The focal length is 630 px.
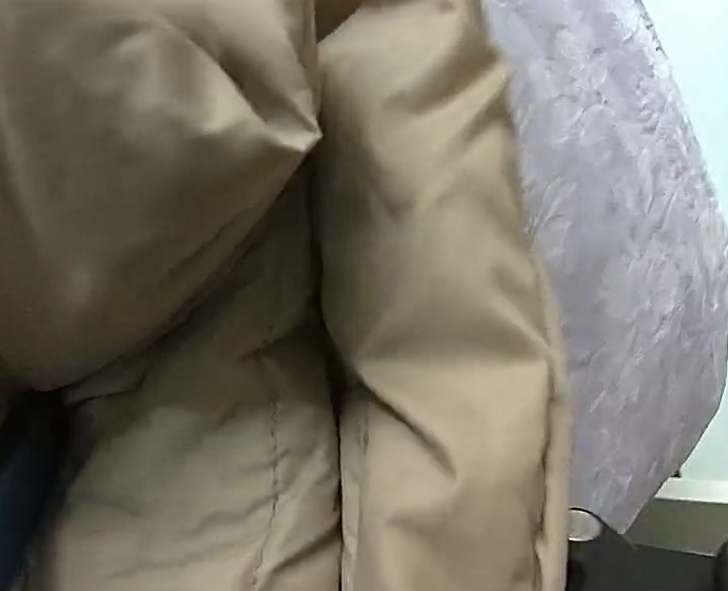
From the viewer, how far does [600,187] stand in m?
0.48

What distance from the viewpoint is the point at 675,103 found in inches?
23.23

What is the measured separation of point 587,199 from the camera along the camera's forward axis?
469 mm

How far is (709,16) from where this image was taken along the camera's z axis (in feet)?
2.97

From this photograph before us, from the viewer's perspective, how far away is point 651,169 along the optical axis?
532 mm

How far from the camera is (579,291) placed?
453 millimetres

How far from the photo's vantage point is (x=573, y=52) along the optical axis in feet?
1.59

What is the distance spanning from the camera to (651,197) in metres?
0.53
